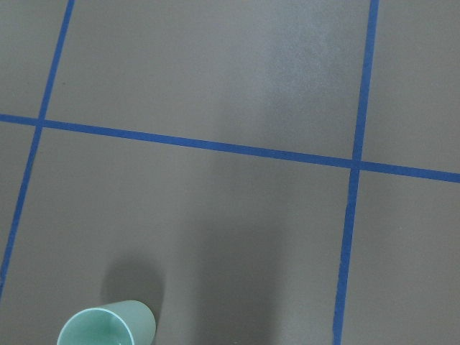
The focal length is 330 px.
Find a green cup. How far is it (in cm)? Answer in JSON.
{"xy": [125, 323], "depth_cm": 30.1}
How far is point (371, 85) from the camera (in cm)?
38.4
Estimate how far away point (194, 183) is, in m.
0.396
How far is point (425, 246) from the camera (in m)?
0.350
